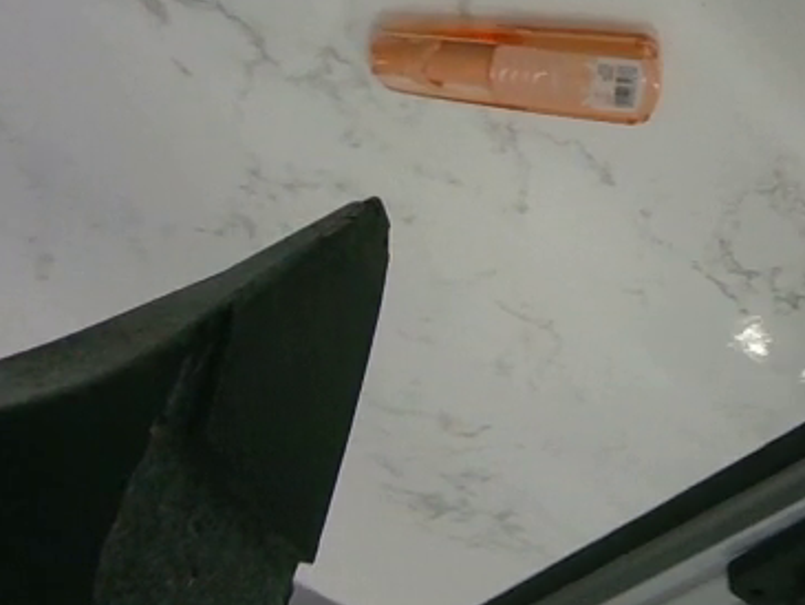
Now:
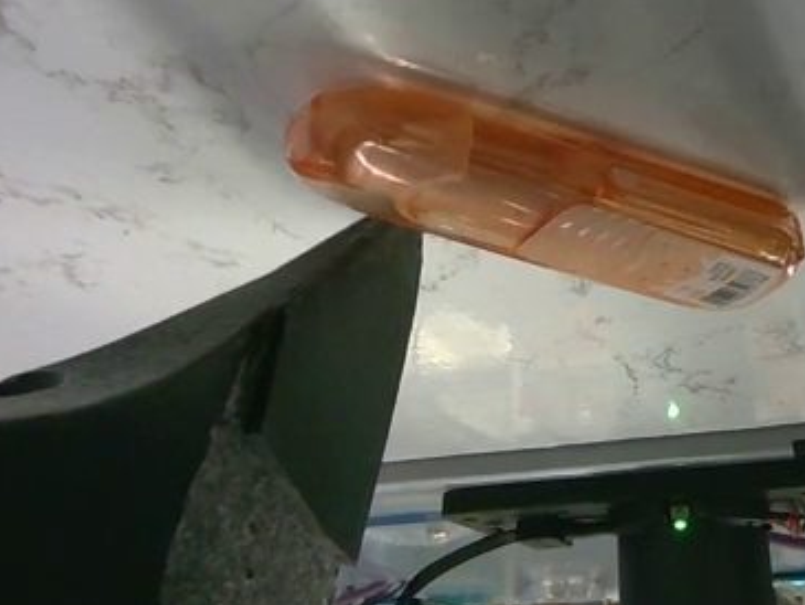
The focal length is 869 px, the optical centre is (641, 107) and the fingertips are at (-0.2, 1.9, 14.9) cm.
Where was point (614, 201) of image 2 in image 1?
[521, 41]
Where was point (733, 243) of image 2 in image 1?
[604, 51]
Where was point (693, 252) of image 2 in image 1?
[578, 60]
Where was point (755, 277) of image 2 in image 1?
[628, 69]
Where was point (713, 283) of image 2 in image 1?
[608, 84]
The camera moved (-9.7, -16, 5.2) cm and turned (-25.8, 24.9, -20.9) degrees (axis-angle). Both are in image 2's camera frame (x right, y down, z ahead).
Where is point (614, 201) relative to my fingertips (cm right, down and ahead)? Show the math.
In image 1: (521, 41)
Lens distortion: small
Without the rotation = (521, 41) rotated by (25.8, -24.9, 20.9) degrees = (155, -597)
Shift in y = -597 - 201 = -798 px
Pixels from centre = -597 - 107 = -704 px
Depth = (focal length · move down - pixels from centre · move ahead) / shift = (869 · (-16) - (-704) · 5.2) / (-798) = (-13904 - (-3660.8)) / (-798) = -10243.2 / (-798) = 12.8 cm
Right of the camera = (x - centre x) · depth / focal length = (614 - 641) · 12.8 / 869 = -0.4 cm
Down from the camera = (y - centre y) · depth / focal length = (201 - 107) · 12.8 / 869 = 1.4 cm
From the fingertips = (right, down, depth) - fingertips = (-0.4, 1.4, 12.8) - (-0.2, 1.9, 14.9) = (-0.2, -0.5, -2.1) cm
If I closed now, would that point be between the fingertips? no
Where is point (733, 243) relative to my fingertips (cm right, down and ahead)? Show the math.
In image 1: (604, 51)
Lens distortion: small
Without the rotation = (604, 51) rotated by (25.8, -24.9, 20.9) degrees = (272, -516)
Shift in y = -516 - 243 = -759 px
Pixels from centre = -516 - 107 = -623 px
Depth = (focal length · move down - pixels from centre · move ahead) / shift = (869 · (-16) - (-623) · 5.2) / (-759) = (-13904 - (-3239.6)) / (-759) = -10664.4 / (-759) = 14.1 cm
Right of the camera = (x - centre x) · depth / focal length = (733 - 641) · 14.1 / 869 = 1.5 cm
Down from the camera = (y - centre y) · depth / focal length = (243 - 107) · 14.1 / 869 = 2.2 cm
From the fingertips = (right, down, depth) - fingertips = (1.5, 2.2, 14.1) - (-0.2, 1.9, 14.9) = (1.7, 0.3, -0.8) cm
If I closed now, would that point be between the fingertips? yes
